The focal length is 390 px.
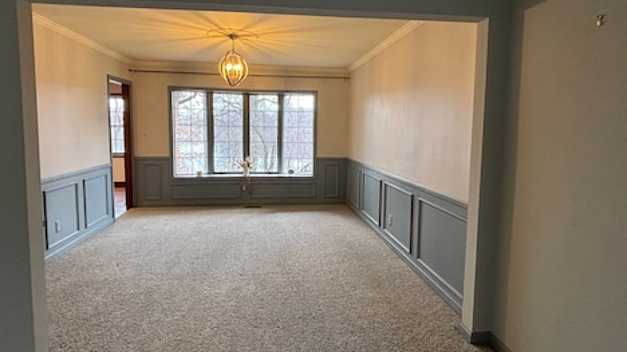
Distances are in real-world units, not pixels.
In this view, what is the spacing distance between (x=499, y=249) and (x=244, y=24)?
3055mm

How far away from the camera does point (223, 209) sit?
651cm

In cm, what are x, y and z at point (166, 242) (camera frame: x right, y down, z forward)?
(-174, 79, 466)

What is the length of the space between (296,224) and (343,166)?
6.37 feet

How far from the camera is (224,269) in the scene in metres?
3.83

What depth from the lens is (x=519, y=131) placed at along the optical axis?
7.51 feet

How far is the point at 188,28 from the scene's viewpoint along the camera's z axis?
4068mm

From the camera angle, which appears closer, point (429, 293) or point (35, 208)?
point (35, 208)

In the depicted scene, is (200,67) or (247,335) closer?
(247,335)

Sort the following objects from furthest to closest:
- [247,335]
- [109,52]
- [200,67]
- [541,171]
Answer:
[200,67] → [109,52] → [247,335] → [541,171]

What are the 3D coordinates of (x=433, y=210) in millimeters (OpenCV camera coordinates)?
(1076, 309, 3512)

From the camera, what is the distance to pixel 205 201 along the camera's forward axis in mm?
6808

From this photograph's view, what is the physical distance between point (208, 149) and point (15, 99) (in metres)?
4.81

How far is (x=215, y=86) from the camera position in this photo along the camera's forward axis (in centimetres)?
658

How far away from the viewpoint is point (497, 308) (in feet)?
8.41

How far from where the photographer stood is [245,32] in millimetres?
4212

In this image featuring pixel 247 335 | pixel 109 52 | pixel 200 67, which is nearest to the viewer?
pixel 247 335

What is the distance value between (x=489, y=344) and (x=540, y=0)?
2.15m

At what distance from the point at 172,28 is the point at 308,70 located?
9.97 ft

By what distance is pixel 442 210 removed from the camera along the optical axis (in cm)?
332

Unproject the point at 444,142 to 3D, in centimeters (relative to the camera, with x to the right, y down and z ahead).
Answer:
(109, -28, 326)

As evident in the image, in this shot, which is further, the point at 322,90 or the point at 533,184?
the point at 322,90

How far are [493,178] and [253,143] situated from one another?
16.7 ft
